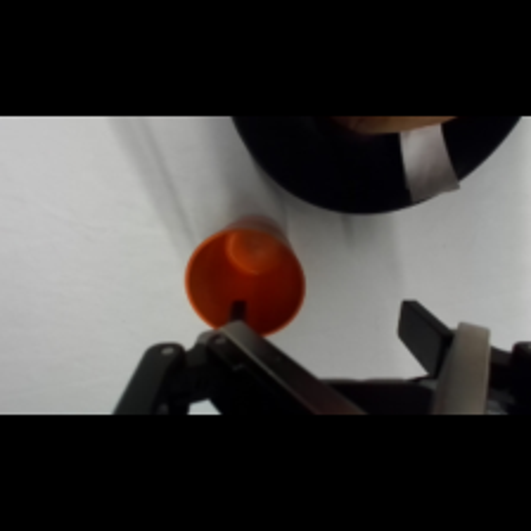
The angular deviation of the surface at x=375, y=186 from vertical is 32°.
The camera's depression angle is 69°.
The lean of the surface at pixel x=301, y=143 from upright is 36°.
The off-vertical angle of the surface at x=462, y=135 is 30°.
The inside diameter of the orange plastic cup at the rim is 3 in.
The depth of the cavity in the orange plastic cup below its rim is 3 in.
